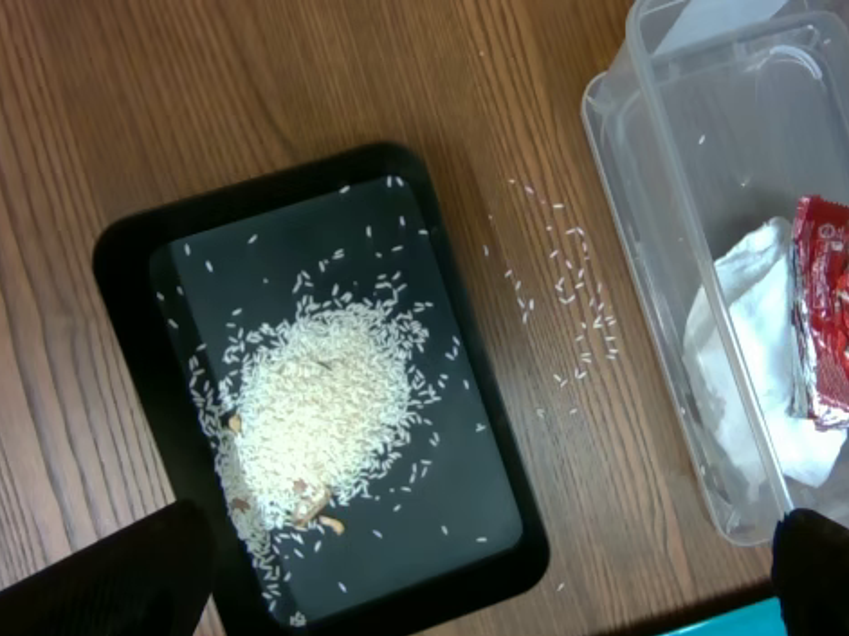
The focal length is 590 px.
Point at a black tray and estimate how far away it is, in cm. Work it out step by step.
Location: (384, 586)
Endpoints: (163, 460), (485, 355)
Span in the image = √((485 − 163)² + (460 − 355)²) = 339 px
Physical span ≈ 19.2 cm
Depth = focal length × physical span ÷ span in the image = 590 × 19.2 ÷ 339 = 33.4 cm
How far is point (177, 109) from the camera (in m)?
0.349
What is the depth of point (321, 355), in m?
0.357
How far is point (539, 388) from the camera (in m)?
0.377
